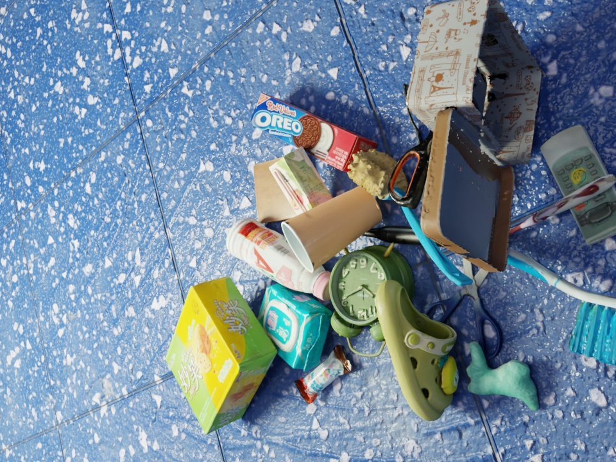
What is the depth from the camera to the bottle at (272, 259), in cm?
90.3
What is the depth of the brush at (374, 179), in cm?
76.0
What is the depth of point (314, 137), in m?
0.854
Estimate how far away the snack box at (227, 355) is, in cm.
93.5
